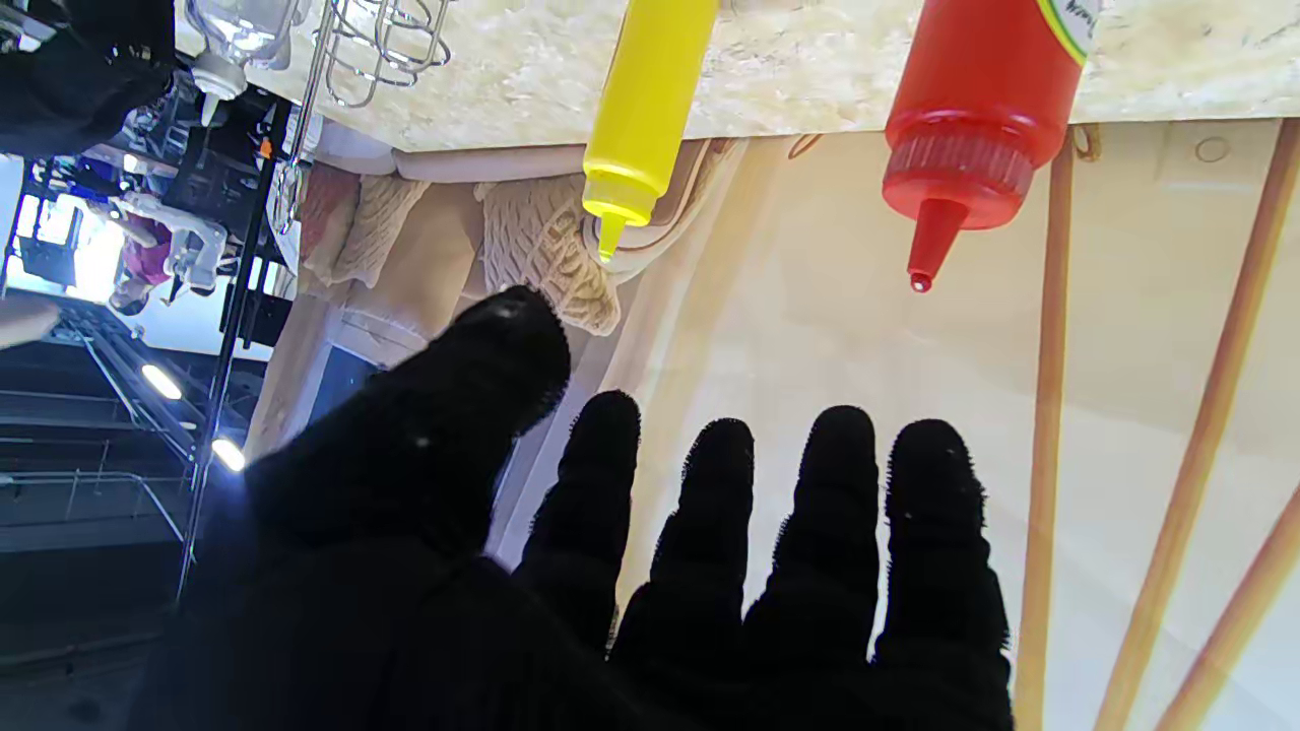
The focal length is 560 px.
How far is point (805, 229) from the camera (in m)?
0.421
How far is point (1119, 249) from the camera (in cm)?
32.5
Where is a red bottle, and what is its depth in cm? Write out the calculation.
Pixel: (976, 112)
Opposite edges: (890, 112), (1052, 158)
Apparent size = sqrt((1052 - 890)**2 + (158 - 112)**2) = 168 px
True size ~ 4.5 cm
Depth = focal length * true size / apparent size = 560 * 4.5 / 168 = 15.0 cm
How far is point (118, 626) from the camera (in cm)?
336.9
